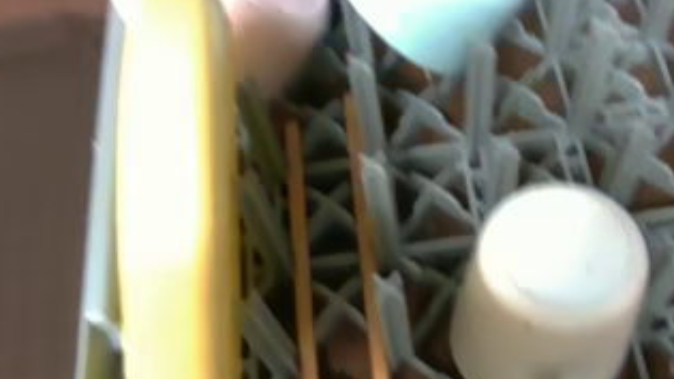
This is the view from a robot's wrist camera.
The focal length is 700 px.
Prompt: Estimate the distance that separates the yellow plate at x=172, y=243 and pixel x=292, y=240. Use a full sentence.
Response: A straight line from the yellow plate at x=172, y=243 to pixel x=292, y=240 would be 7.1 inches long.

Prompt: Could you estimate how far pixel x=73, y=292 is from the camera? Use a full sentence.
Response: The scene depth at pixel x=73, y=292 is 14.7 inches.

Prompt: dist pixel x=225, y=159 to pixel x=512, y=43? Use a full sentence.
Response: The distance of pixel x=225, y=159 from pixel x=512, y=43 is about 10.4 inches.

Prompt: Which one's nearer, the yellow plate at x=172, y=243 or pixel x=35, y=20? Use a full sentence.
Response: Weighing the yellow plate at x=172, y=243 against pixel x=35, y=20 for camera distance, the nearer is the yellow plate at x=172, y=243.

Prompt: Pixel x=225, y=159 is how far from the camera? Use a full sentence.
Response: The distance between the lens and pixel x=225, y=159 is 7.4 inches.

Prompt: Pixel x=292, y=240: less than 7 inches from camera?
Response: No

